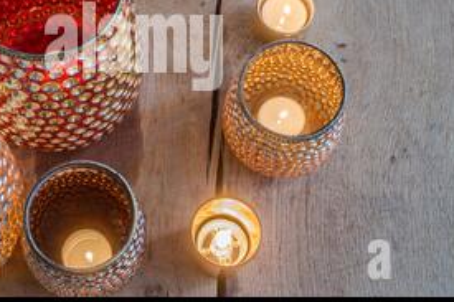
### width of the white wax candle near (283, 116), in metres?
About 0.038 m.

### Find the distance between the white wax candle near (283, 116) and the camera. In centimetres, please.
Around 89.0 cm.

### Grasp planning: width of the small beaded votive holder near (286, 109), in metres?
It's about 0.089 m across.

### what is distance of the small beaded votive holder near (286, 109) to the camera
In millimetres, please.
Roughly 893 mm from the viewpoint.

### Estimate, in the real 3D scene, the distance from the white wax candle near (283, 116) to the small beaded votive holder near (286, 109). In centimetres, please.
Estimated: 0.6 cm.

